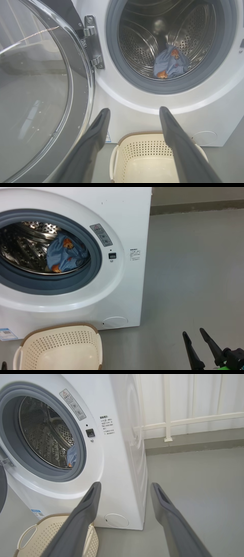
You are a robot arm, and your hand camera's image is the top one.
<question>Give the depth of the washing machine door near 77,65 relative to the camera. Report lengths in centimetres. Answer in a sentence.</question>
<answer>The washing machine door near 77,65 has a depth from the camera of 24.0 cm.</answer>
<question>Distance of the spot at 231,27 from the lens, in centimetres? Answer in a sentence.</question>
<answer>The distance from the camera to the spot at 231,27 comes out to 27.0 cm.</answer>
<question>I want the depth gap: how far behind the basket near 143,150 is the drum near 138,45, in centimetres? Answer in a sentence.</question>
<answer>The drum near 138,45 sits deeper in the scene than the basket near 143,150, by 18.1 cm.</answer>
<question>Between the spot at 108,77 and the spot at 121,128, which is at greater depth? Answer in a sentence.</question>
<answer>Comparing the spot at 121,128 and the spot at 108,77, the more distant object is the spot at 121,128.</answer>
<question>How far off is the drum near 138,45 from the washing machine door near 77,65, in centimetres? Answer in a sentence.</question>
<answer>The washing machine door near 77,65 and the drum near 138,45 sit about 54.9 cm from each other.</answer>
<question>distance from camera to the clothes near 169,65, in centimetres? Answer in a sentence.</question>
<answer>The scene depth at the clothes near 169,65 is 47.4 cm.</answer>
